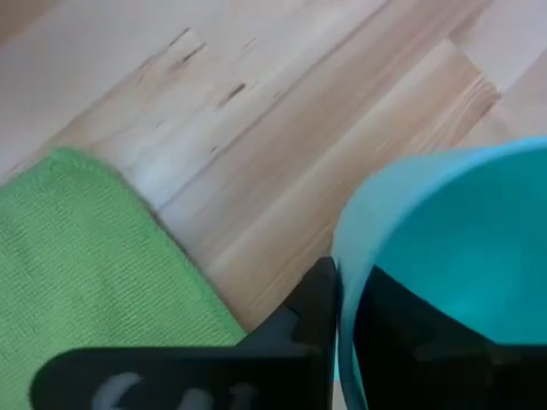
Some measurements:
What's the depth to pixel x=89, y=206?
6.2 in

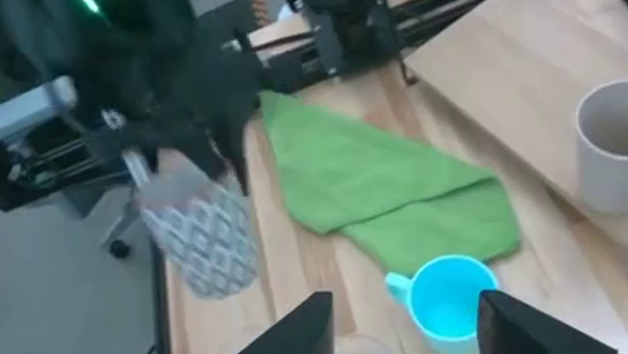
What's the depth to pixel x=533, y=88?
25.2 in

